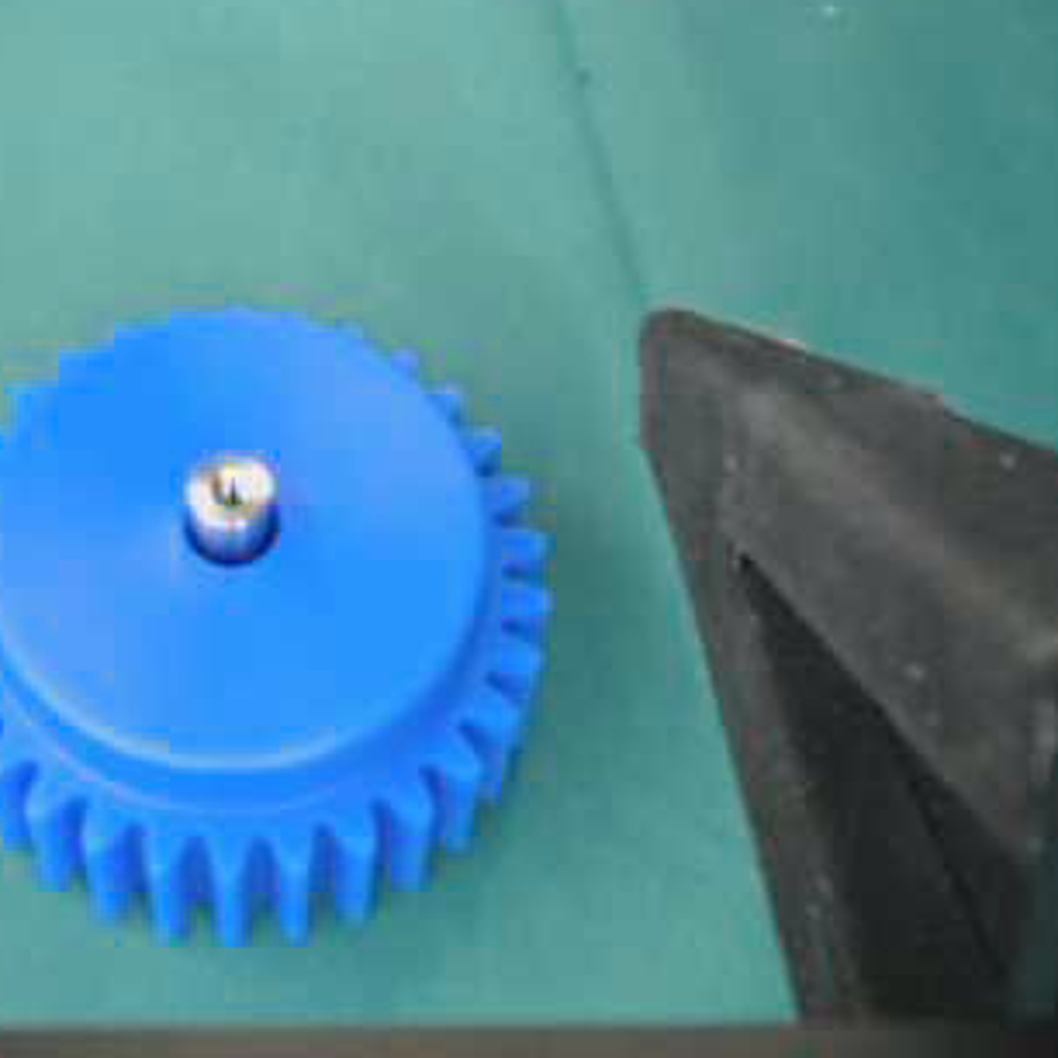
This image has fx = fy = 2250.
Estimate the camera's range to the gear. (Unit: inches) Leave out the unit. 11.2
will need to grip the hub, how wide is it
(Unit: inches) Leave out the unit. 0.5
